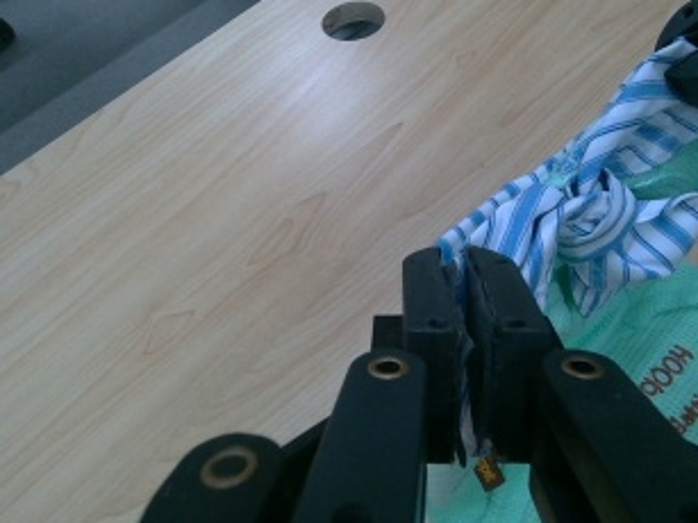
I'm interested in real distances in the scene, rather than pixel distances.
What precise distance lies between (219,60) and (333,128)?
0.120 meters

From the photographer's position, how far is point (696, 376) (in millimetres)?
201

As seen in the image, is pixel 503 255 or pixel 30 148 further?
pixel 30 148

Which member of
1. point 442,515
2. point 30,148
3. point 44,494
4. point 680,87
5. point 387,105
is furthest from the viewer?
point 30,148

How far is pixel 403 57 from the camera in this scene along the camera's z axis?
348mm

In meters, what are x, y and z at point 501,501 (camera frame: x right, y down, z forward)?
(0.062, 0.098, 0.194)

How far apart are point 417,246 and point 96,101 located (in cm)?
124.4

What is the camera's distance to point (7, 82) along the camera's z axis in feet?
4.434

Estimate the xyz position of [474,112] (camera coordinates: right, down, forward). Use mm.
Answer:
(81, -96, 311)

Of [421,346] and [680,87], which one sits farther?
[680,87]

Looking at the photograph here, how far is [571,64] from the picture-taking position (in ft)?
1.046

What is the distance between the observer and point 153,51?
1.329 metres

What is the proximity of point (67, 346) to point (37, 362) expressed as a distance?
0.052 feet

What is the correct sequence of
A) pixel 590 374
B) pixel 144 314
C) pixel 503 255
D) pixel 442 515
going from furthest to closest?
pixel 144 314 > pixel 442 515 > pixel 503 255 > pixel 590 374

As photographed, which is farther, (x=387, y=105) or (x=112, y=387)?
(x=387, y=105)

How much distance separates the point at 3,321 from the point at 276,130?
0.618 feet

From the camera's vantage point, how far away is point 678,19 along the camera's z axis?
0.133 m

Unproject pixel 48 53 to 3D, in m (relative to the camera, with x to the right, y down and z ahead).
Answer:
(-0.788, -0.551, 1.392)

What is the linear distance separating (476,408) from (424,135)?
0.250 meters

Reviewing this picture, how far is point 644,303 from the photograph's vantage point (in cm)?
21.8

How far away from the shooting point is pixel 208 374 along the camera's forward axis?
25.2 centimetres

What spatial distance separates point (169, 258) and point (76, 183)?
97 mm

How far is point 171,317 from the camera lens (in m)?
0.272
